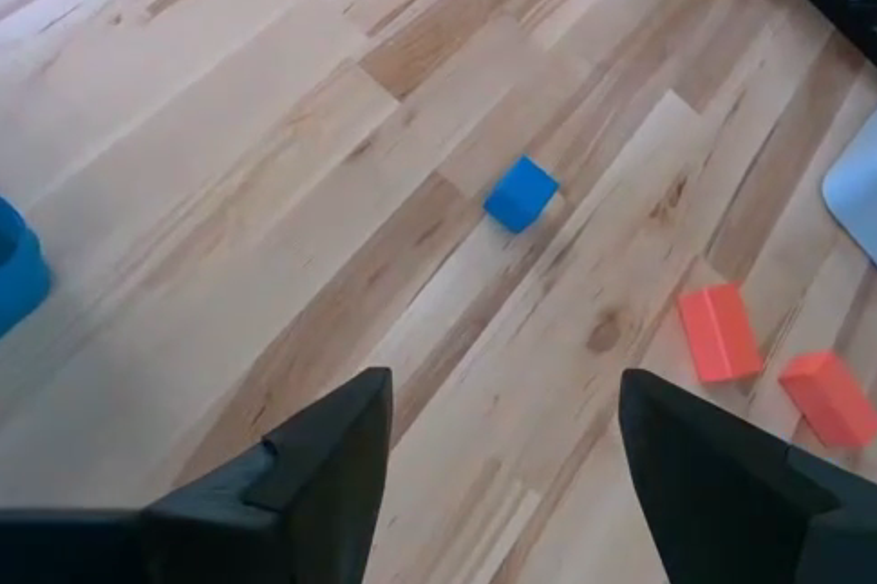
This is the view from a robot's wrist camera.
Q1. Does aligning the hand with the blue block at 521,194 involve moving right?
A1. yes

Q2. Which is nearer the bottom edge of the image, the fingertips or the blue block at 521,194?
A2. the fingertips

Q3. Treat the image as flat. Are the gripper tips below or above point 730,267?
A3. below

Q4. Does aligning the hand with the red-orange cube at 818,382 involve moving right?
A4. yes

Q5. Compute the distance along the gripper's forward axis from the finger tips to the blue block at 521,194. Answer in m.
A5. 0.257 m

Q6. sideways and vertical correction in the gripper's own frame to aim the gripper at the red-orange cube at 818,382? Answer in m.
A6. right: 0.228 m / down: 0.132 m

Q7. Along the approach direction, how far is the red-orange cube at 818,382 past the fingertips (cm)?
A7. 25.2 cm

